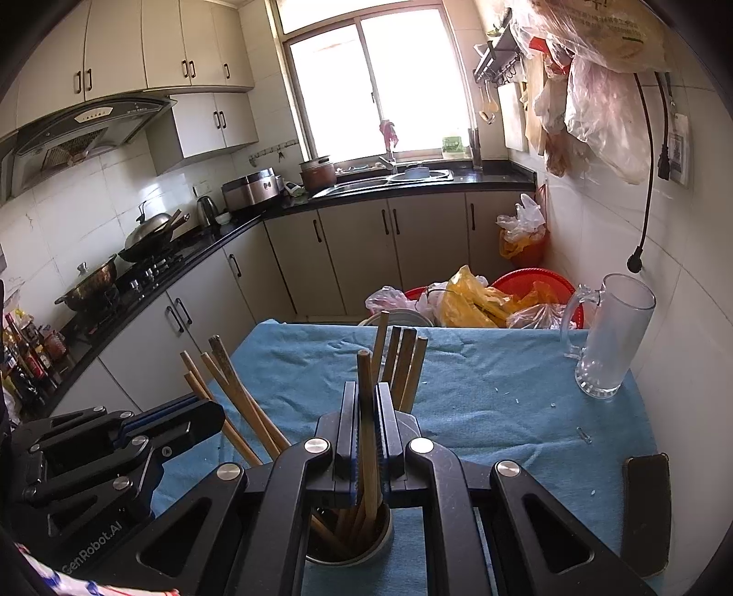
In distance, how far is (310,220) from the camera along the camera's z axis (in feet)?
4.620

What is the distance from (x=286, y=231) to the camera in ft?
4.872

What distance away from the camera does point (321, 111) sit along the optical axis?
1569 millimetres

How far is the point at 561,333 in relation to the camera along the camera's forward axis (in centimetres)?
30.3

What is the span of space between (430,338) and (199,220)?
1.797 meters

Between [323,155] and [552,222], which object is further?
[323,155]

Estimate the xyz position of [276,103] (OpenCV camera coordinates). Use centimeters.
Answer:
(-60.0, -149.4, 148.3)

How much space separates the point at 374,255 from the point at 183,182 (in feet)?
4.469

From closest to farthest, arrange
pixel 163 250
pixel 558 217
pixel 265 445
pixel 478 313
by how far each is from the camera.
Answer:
pixel 265 445 < pixel 478 313 < pixel 558 217 < pixel 163 250

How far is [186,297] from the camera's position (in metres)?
1.008

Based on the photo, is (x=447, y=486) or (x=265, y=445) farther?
(x=265, y=445)

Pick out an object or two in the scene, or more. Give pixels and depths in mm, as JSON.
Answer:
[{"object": "blue towel", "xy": [481, 389], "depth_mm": 344}]

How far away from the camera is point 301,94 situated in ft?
4.909

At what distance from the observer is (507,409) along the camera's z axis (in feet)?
1.008

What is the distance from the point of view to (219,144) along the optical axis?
1.339 metres

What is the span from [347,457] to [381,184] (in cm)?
145.5

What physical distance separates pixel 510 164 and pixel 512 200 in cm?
50.4

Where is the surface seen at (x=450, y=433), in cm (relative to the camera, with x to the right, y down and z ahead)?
(10.5, 13.8, 30.2)
